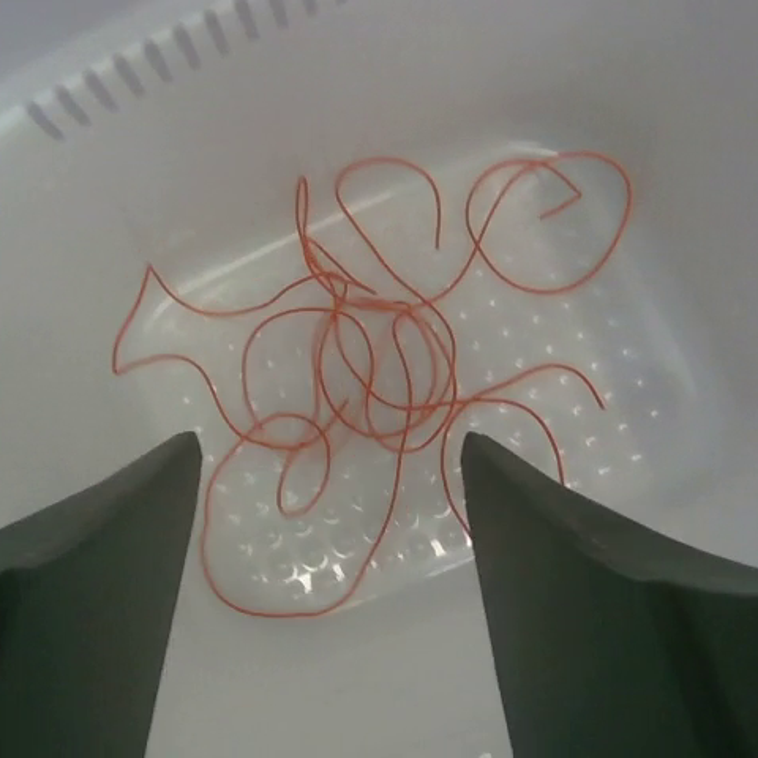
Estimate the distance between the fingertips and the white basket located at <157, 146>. I estimate 181 millimetres.
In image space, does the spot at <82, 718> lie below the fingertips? Yes.
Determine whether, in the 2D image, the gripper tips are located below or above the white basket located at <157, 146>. In the 2D image, the gripper tips are below the white basket located at <157, 146>.
